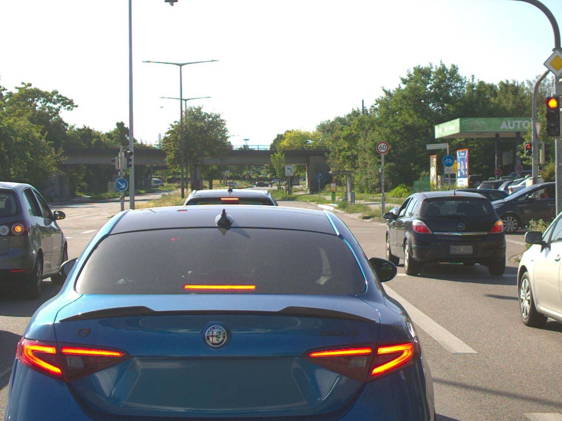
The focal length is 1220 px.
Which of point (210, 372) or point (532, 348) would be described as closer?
point (210, 372)

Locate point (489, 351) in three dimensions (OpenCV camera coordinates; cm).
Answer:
(198, 133, 1157)

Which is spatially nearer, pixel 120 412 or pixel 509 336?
pixel 120 412

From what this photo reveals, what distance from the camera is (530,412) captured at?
841 centimetres

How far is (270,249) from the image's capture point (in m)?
5.16

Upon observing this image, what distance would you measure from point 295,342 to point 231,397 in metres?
0.32

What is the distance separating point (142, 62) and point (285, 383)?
5774 centimetres

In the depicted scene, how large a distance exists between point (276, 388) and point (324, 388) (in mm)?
186

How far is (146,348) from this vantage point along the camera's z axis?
4.58 m

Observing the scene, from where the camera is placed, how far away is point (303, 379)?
4.66 metres

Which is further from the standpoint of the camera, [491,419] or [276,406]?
[491,419]

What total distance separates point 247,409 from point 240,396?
0.09 metres

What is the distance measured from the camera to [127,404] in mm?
4625

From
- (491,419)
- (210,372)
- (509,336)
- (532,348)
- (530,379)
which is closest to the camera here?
(210,372)

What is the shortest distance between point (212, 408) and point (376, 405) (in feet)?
2.06

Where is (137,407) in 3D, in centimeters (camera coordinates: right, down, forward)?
(-54, 74, 459)

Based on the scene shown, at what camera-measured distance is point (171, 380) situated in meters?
4.44

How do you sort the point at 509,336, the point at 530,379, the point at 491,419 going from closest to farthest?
the point at 491,419
the point at 530,379
the point at 509,336

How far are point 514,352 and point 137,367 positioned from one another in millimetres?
7501

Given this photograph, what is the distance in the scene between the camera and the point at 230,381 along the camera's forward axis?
4.57 m

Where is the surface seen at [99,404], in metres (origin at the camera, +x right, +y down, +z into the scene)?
(-0.69, 0.74, 4.63)

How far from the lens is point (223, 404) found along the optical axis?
4.64 meters

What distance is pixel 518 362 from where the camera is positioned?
10727 mm
